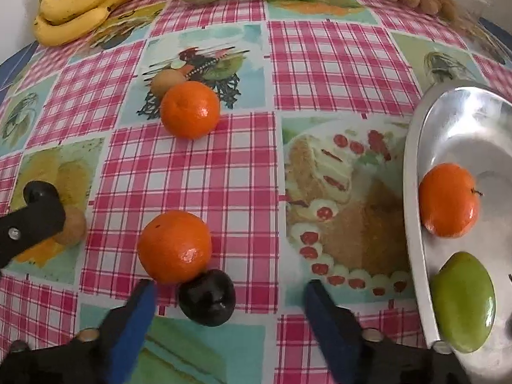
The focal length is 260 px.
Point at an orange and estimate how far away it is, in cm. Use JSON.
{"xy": [175, 245], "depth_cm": 11.3}
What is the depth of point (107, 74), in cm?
21.3
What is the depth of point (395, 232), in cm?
12.3
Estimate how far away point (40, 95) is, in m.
0.236
